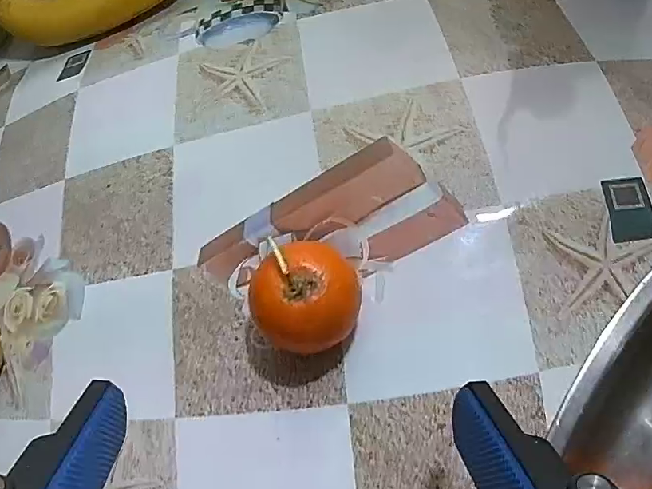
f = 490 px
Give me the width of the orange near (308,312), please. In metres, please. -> 0.035
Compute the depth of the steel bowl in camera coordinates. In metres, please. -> 0.128
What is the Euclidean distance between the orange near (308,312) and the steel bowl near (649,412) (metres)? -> 0.125
